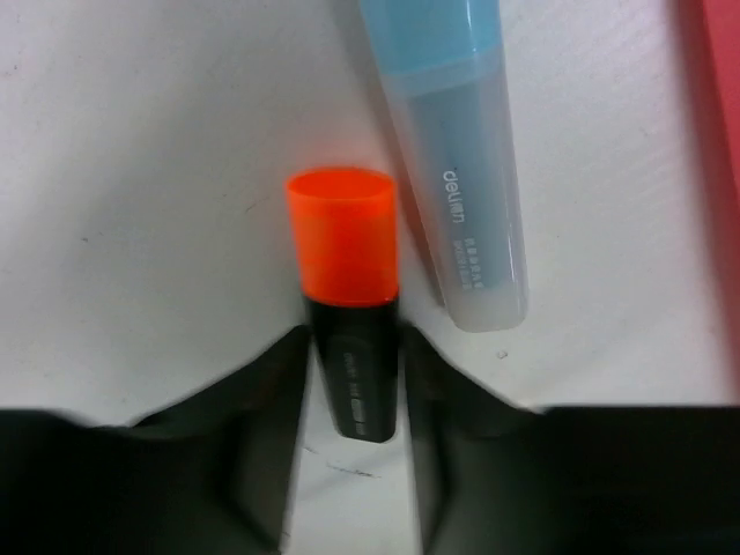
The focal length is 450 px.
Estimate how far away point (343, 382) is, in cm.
13.4
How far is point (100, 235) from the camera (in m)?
0.123
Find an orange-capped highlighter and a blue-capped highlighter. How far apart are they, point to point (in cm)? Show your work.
Orange-capped highlighter: pixel (342, 207), depth ≈ 9.9 cm
Blue-capped highlighter: pixel (437, 49), depth ≈ 8.5 cm
Offset in the image plane ≈ 3.4 cm
Depth offset = 9.9 − 8.5 = 1.4 cm
Total distance = √(offset in the image plane² + depth offset²) = √(3.4² + 1.4²) = 3.7 cm
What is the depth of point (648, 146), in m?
0.104
